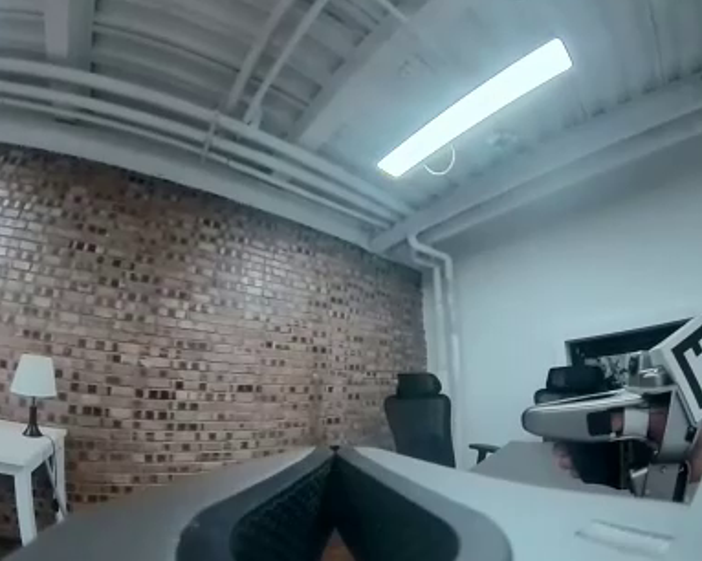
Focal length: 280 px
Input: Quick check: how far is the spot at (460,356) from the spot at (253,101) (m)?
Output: 2.66 metres
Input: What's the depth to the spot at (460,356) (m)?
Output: 2.53 metres
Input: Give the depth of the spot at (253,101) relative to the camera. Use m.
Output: 1.47 metres
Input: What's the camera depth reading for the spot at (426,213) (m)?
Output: 2.42 metres
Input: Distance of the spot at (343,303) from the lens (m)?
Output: 2.36 metres
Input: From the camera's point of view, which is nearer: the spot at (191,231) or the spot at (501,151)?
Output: The spot at (191,231)
